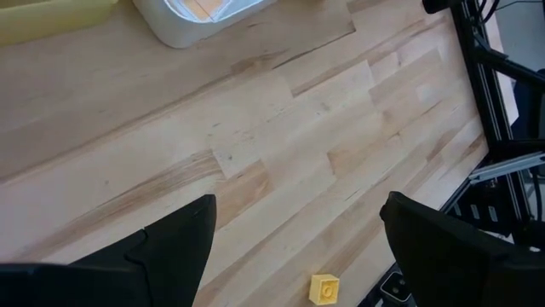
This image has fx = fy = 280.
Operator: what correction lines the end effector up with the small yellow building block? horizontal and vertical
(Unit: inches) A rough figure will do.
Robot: right 2 in, down 9 in
